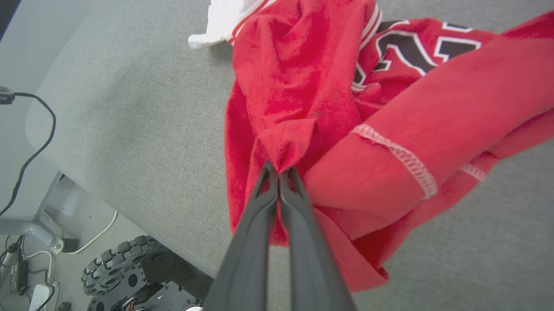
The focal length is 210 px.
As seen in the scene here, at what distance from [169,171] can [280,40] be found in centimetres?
17.7

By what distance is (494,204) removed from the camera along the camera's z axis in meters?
0.135

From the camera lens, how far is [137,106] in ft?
0.898

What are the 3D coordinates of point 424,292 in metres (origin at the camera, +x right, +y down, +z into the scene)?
(0.102, 0.096, 0.138)

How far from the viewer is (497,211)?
0.134 meters

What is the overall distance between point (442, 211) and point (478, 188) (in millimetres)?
32

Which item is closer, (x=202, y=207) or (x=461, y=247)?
(x=461, y=247)

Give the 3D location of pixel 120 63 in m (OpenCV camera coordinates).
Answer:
(-0.236, -0.137, 0.314)

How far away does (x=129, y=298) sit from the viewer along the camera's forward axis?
0.432 m

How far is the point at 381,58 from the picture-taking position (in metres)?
0.169

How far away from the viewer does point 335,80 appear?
136mm

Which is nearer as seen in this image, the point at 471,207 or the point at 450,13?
the point at 471,207

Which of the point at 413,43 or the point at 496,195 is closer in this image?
the point at 496,195

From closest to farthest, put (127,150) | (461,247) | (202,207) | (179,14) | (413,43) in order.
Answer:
(461,247)
(413,43)
(202,207)
(127,150)
(179,14)

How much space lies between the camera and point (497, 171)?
0.139 metres

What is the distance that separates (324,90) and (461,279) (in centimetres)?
15.6

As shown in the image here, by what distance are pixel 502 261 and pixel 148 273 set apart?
0.559 metres

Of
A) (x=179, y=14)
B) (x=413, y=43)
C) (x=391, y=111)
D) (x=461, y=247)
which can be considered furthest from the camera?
(x=179, y=14)

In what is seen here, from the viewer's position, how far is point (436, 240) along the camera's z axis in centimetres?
14.2

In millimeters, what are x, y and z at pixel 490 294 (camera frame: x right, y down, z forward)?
(139, 92, 126)

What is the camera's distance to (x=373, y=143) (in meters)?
0.103

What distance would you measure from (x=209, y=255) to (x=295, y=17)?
0.759 feet

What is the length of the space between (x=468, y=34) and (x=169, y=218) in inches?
12.47
